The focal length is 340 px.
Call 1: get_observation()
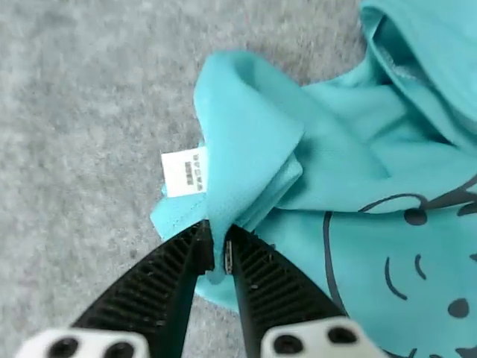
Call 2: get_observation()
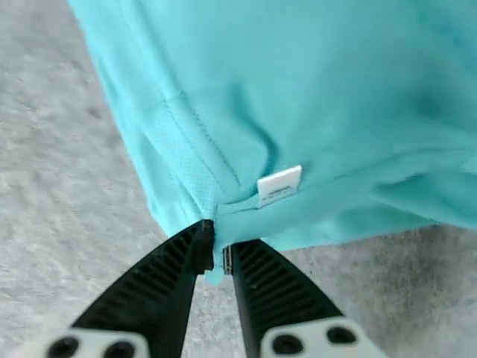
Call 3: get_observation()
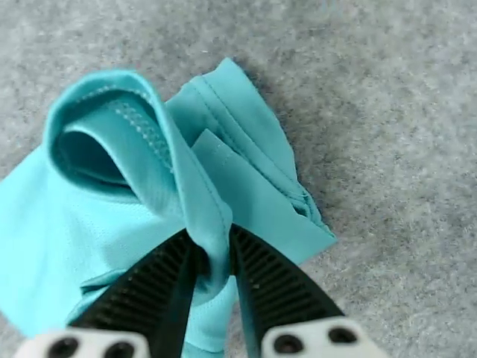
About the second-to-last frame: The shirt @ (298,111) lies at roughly 13.1 centimeters from the camera.
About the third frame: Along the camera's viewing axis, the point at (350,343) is 7.4 centimeters out.
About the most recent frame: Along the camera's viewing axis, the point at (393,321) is 20.0 centimeters out.
